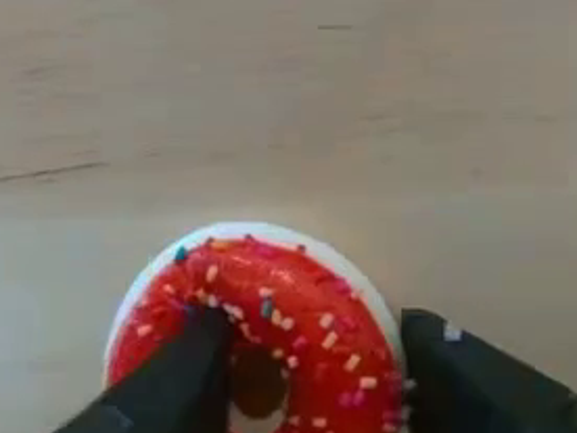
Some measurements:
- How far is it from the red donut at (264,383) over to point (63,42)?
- 72mm
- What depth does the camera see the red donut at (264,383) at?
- 98mm
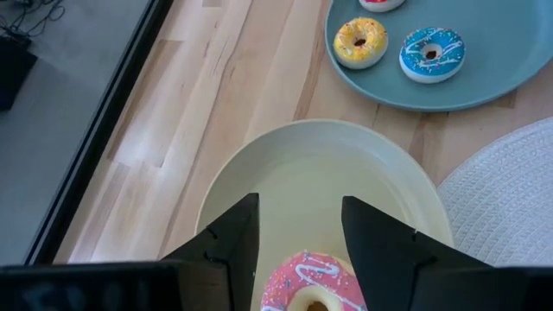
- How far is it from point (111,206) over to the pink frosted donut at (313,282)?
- 243mm
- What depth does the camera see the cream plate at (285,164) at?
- 252mm
